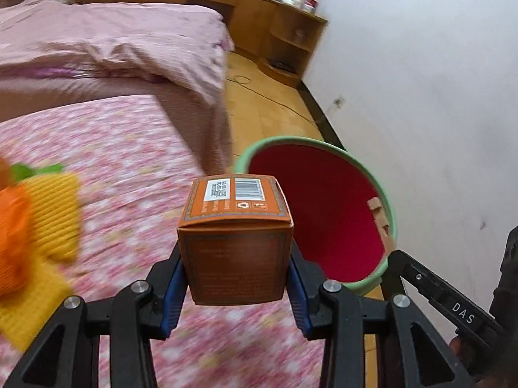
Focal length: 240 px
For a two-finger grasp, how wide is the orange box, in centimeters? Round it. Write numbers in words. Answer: Four centimetres.
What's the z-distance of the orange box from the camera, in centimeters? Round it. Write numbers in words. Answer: Nine centimetres.
